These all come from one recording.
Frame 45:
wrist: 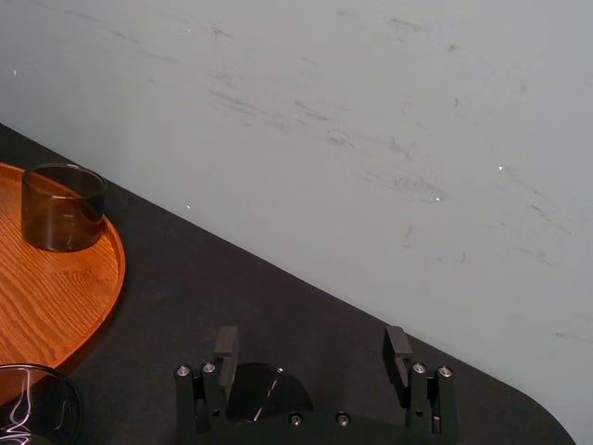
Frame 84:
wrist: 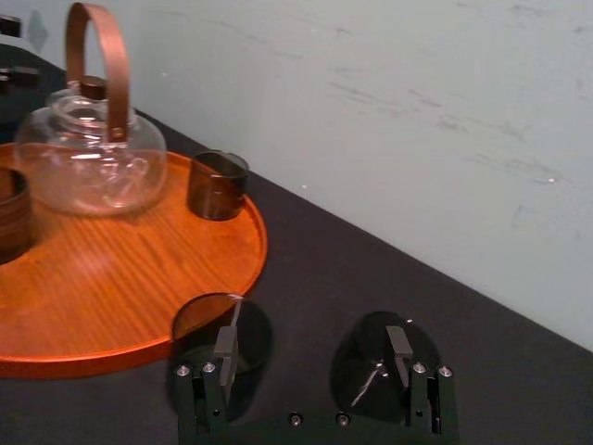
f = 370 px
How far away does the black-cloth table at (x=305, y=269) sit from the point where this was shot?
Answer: 39.7 cm
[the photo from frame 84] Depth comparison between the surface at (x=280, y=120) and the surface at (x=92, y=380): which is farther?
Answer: the surface at (x=280, y=120)
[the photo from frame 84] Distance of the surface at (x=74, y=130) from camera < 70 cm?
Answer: yes
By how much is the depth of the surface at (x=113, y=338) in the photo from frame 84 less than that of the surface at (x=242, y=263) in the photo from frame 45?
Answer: 16.0 cm
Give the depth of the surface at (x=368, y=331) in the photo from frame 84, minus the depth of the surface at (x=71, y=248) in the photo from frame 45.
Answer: -4.6 cm
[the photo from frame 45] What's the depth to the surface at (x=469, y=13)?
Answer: 31.5 cm
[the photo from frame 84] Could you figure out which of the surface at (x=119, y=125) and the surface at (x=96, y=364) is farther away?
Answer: the surface at (x=119, y=125)
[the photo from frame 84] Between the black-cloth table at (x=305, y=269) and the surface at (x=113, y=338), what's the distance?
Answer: 19.8 cm
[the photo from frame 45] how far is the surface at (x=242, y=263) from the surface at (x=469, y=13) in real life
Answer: 33.1 cm
